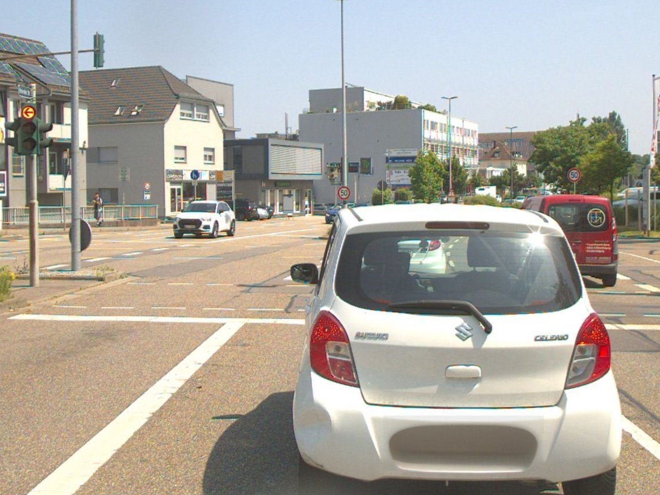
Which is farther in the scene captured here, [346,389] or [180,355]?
[180,355]

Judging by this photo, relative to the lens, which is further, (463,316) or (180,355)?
(180,355)

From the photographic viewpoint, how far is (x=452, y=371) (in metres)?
4.38

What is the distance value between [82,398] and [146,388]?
1.90 ft

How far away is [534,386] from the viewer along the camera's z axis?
4.37 metres

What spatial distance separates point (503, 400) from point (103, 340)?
7168 mm

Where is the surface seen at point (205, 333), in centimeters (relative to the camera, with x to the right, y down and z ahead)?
(-150, 99, 1140)

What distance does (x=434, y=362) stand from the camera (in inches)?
172

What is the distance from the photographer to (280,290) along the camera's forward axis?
55.9 ft

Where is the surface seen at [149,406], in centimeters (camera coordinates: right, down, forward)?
(-139, 117, 731)

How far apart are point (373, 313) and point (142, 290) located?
12947 millimetres

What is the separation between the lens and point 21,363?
9098 mm

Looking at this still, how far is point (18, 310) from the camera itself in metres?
13.6

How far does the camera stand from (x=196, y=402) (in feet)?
24.6

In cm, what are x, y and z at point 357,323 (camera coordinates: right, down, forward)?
(13, 34, 445)

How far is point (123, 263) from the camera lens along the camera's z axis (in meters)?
23.7

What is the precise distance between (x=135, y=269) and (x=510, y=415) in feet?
59.6

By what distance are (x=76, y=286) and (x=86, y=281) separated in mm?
1048

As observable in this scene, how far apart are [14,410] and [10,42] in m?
60.1

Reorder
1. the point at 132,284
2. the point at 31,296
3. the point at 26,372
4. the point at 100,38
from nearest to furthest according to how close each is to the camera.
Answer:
the point at 26,372, the point at 31,296, the point at 132,284, the point at 100,38

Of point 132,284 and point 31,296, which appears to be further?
point 132,284

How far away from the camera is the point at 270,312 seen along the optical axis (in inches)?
541

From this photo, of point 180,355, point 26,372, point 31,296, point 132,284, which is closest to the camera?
point 26,372
